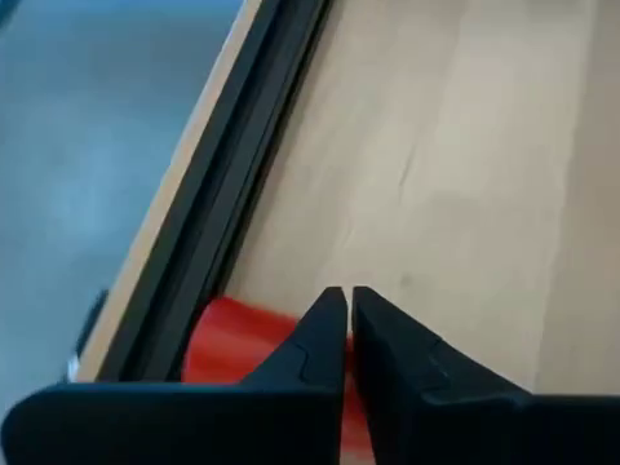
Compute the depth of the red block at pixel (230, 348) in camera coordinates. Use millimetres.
The depth is 105 millimetres.
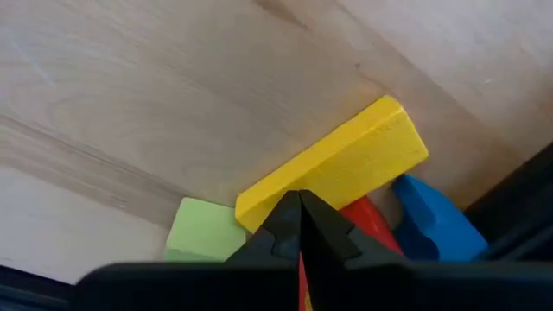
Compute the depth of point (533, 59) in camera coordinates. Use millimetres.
The depth is 99 millimetres.
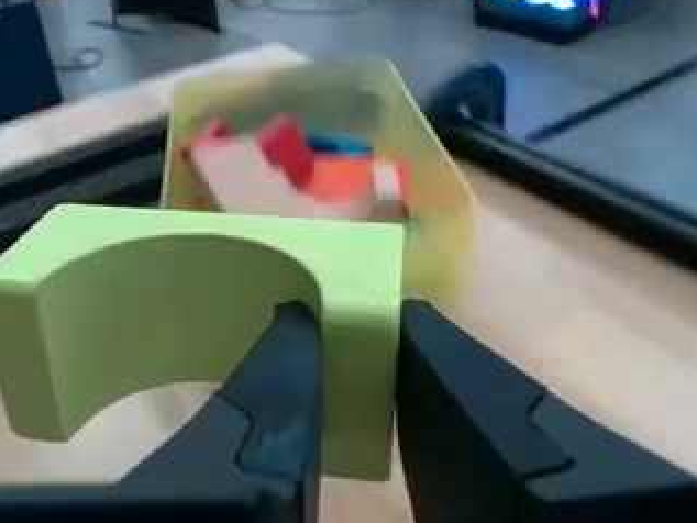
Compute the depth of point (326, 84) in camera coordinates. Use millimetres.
The depth is 431 millimetres.
